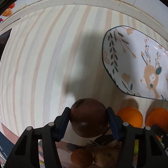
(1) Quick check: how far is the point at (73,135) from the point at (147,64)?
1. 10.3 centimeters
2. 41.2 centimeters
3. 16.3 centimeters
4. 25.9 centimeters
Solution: 4
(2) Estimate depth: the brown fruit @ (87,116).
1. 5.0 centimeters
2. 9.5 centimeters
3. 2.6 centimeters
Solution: 2
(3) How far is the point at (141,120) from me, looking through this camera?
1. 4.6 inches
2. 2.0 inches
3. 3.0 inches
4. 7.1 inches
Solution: 1
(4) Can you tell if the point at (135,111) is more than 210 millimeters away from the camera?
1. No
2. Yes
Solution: 1
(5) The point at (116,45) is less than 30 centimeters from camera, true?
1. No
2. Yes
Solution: 2
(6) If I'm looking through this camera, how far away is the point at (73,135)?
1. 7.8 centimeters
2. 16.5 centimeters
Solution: 2
